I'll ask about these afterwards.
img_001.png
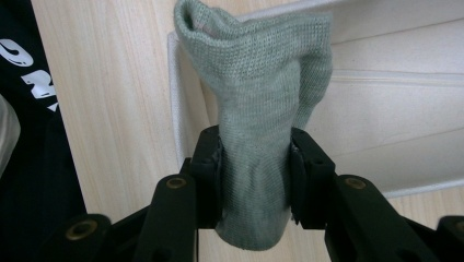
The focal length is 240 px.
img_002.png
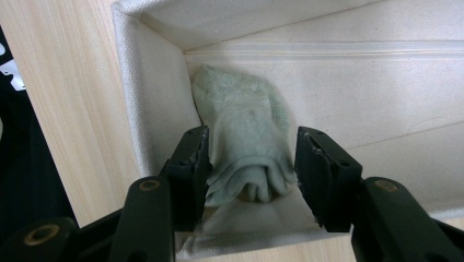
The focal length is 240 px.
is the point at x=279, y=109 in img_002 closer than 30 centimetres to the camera Yes.
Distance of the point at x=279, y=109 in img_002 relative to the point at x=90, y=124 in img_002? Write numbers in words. Fifteen centimetres.
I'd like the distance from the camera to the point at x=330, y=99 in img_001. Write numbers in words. Twenty-one centimetres.
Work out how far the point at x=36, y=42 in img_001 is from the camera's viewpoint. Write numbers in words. Twenty-six centimetres.
